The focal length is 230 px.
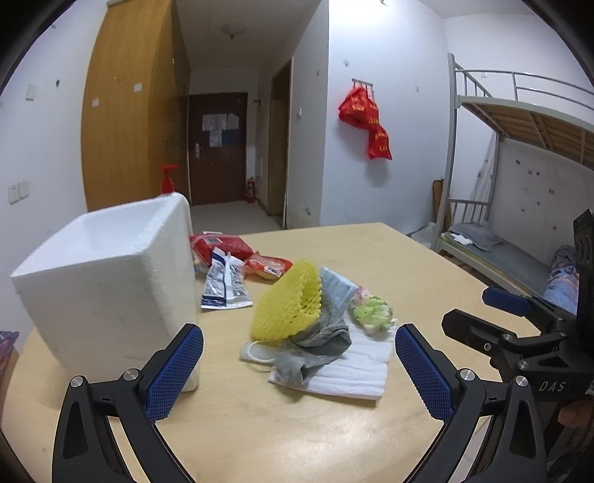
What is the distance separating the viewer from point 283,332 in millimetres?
226

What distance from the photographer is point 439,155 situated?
1.94 meters

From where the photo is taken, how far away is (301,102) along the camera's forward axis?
176.6 centimetres

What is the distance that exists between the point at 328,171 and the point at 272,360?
5.327 feet

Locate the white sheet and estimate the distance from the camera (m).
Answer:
[353,368], 0.216 m

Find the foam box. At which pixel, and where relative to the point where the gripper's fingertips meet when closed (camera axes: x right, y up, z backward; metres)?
[108,282], offset (-0.130, 0.018, 0.015)

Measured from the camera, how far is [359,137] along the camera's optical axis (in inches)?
62.28

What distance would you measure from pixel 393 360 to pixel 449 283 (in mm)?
261

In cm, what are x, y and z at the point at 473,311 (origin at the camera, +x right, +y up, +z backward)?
(31.1, -9.4, -31.1)

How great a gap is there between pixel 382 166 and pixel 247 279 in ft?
5.92

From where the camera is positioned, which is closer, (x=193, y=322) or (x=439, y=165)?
(x=193, y=322)

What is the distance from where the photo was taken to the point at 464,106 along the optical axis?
1.00 metres

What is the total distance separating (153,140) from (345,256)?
169.6 centimetres

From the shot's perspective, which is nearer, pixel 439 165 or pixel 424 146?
pixel 424 146

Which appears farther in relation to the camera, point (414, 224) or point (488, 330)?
point (414, 224)

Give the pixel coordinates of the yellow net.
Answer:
(286, 308)

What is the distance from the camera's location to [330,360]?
224mm

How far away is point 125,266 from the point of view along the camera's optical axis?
0.384 ft

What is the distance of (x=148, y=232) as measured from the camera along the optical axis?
0.15 m

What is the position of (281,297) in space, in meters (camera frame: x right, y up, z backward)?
(-0.017, -0.039, -0.229)
